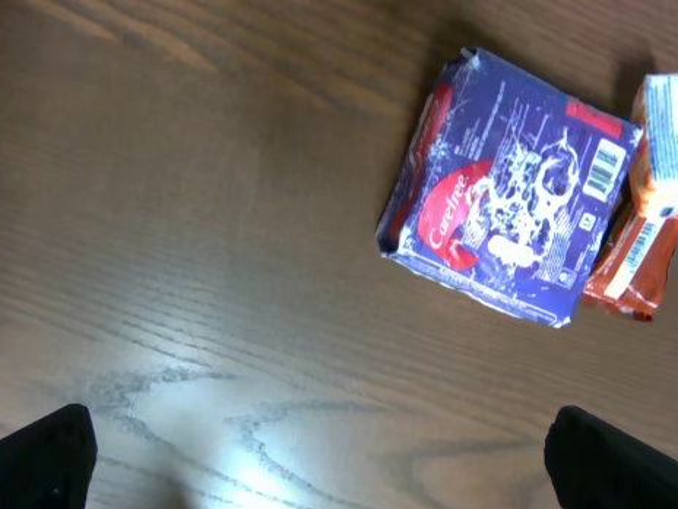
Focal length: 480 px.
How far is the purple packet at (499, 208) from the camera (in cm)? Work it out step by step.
Actual size ≈ 12.3 cm
Edge pixels: (466, 292), (549, 86)
Apparent size = √((549 − 466)² + (292 − 86)²) = 222 px
Depth = focal length × actual size / apparent size = 480 × 12.3 / 222 = 26.6 cm
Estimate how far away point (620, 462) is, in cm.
7.1
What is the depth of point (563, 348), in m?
0.338
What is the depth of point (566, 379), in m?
0.340
